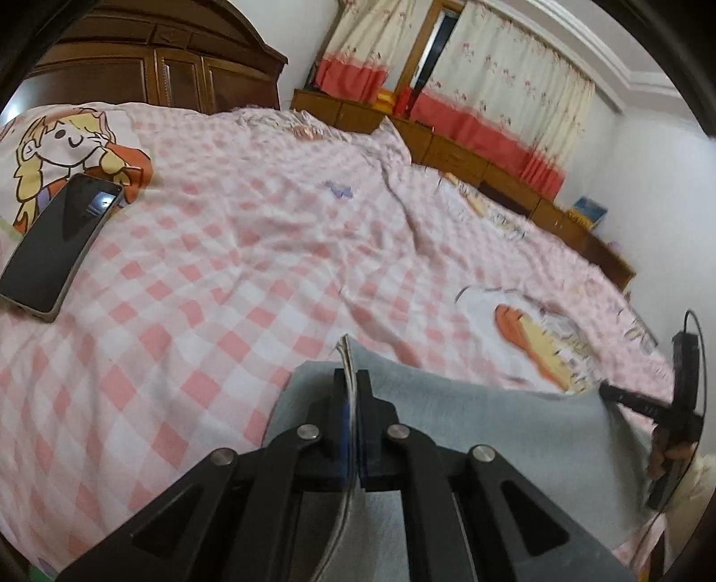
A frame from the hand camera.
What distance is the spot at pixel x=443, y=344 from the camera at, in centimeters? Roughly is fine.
23
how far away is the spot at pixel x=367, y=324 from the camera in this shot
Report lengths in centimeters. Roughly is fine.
21
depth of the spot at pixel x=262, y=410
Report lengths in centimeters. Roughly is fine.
12
